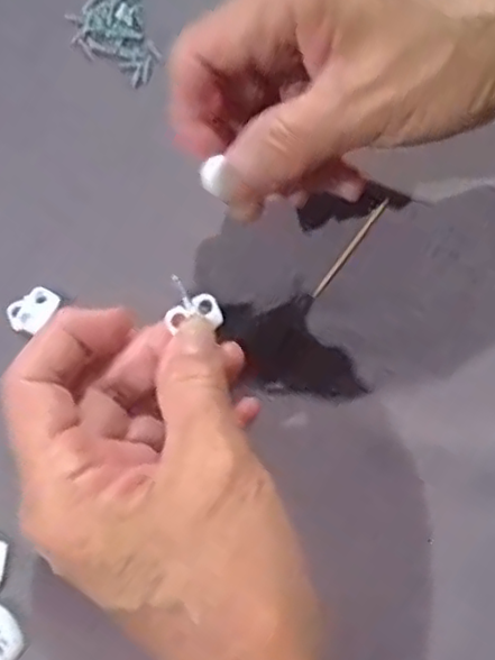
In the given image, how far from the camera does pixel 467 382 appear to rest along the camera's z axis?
0.933ft

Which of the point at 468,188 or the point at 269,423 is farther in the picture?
the point at 468,188

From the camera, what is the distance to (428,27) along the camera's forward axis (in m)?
0.22

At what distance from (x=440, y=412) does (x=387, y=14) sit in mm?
144

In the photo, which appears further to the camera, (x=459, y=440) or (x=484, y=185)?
(x=484, y=185)

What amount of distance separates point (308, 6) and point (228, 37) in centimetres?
2.7

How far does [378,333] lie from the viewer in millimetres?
291

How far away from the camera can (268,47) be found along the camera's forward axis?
0.24m

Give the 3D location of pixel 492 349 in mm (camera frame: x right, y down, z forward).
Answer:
(99, 8, 289)

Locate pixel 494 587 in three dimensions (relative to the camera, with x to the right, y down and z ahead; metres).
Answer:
(0.090, 0.094, 0.257)

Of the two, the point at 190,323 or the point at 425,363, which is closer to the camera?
the point at 190,323

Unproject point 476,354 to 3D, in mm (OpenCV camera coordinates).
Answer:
(93, 10, 289)

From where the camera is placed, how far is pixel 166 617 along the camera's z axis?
184mm

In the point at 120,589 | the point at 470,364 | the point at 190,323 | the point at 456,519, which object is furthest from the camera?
the point at 470,364

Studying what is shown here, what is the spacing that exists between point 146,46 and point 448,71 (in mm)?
172

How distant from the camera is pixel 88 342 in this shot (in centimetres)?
22.8

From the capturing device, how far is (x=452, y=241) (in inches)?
12.06

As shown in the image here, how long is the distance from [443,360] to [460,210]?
2.68 inches

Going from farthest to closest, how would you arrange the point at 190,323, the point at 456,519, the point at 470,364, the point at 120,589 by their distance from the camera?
the point at 470,364
the point at 456,519
the point at 190,323
the point at 120,589

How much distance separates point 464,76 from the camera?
0.22 metres

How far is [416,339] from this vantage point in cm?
29.1

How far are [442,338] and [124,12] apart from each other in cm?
21.3
